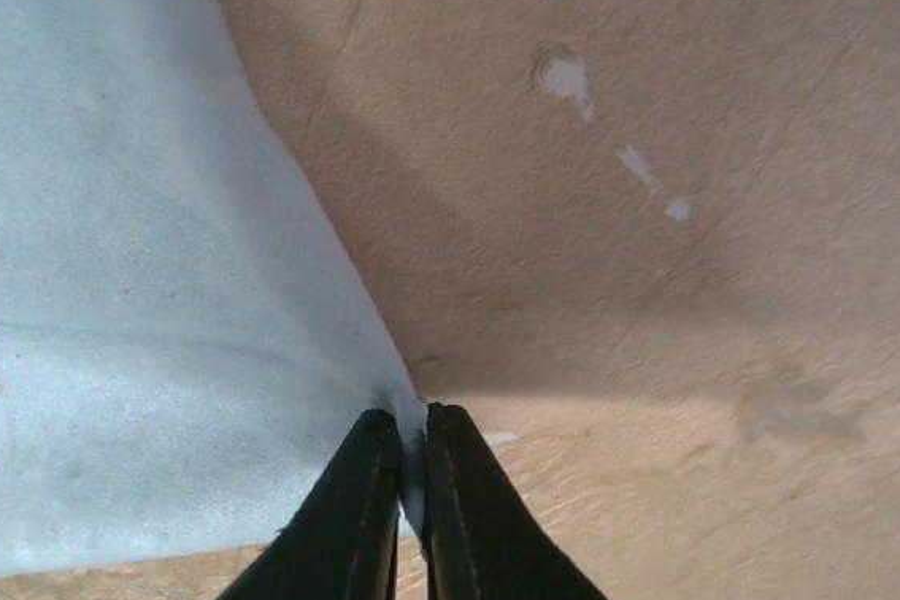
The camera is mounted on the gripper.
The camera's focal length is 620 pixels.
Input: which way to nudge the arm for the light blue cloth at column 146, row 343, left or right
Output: left
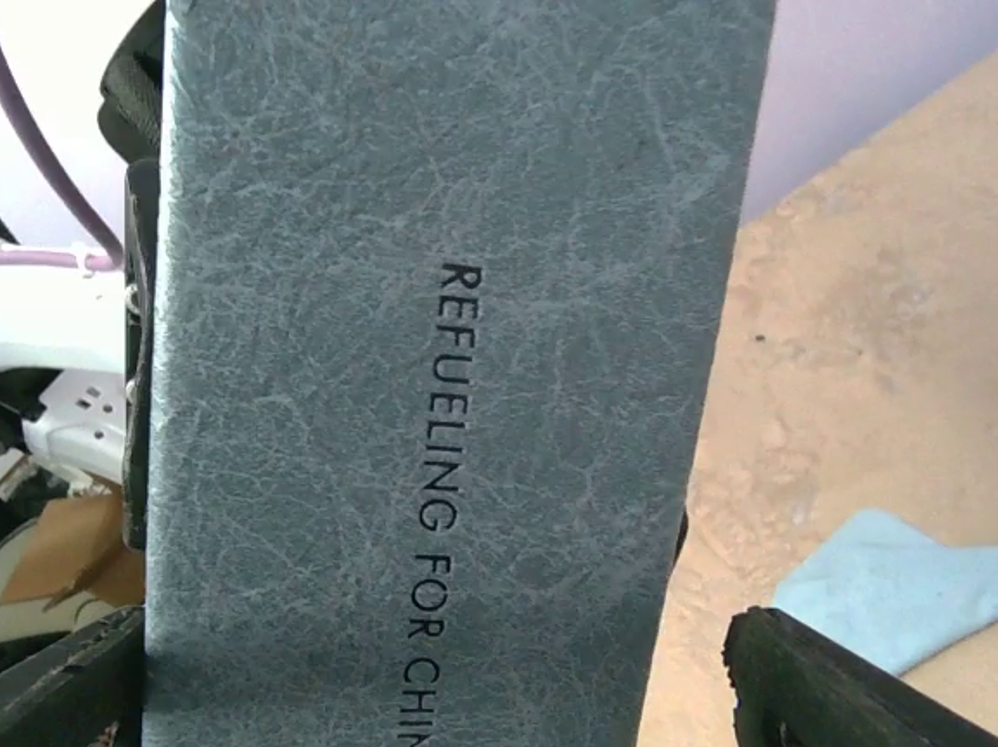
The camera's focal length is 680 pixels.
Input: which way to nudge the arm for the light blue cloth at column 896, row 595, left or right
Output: right
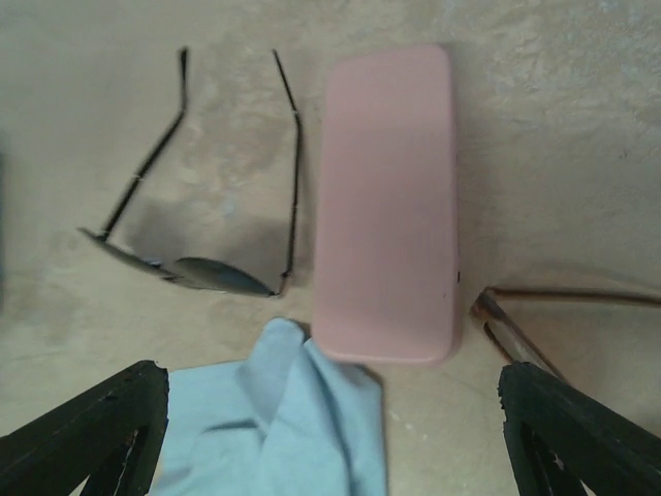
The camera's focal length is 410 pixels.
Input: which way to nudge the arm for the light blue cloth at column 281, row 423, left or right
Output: left
